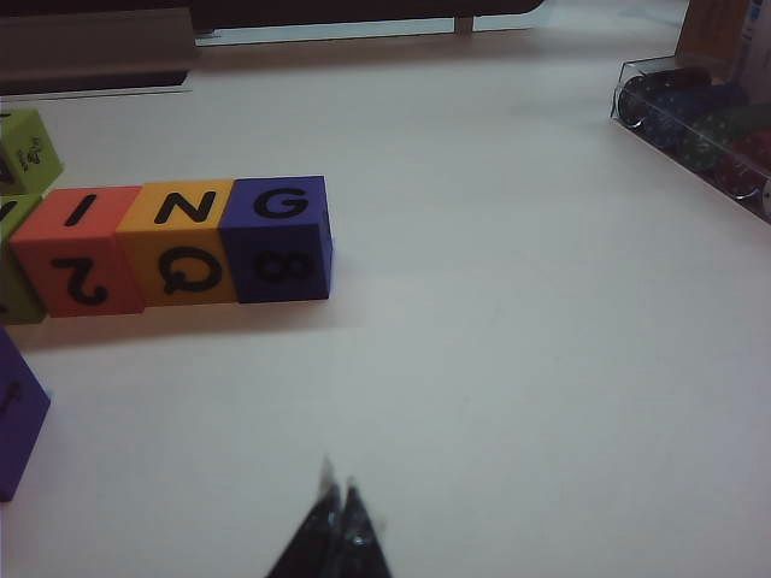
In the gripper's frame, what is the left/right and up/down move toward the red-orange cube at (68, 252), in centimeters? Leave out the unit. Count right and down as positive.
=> [-15.8, 4.8]
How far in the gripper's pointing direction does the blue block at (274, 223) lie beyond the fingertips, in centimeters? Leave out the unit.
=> 19.1
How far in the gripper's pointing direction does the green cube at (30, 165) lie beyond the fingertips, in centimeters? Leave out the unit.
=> 32.1
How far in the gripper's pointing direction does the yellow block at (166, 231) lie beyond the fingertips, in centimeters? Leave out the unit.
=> 18.7
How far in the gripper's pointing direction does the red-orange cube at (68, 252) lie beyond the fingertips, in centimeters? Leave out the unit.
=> 17.9
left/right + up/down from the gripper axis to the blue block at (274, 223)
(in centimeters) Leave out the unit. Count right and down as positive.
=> [-5.5, 3.6]
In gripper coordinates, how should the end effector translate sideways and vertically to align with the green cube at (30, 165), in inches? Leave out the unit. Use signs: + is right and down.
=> [-10.3, 2.1]
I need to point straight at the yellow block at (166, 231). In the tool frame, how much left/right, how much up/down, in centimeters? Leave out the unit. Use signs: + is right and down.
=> [-10.9, 3.9]
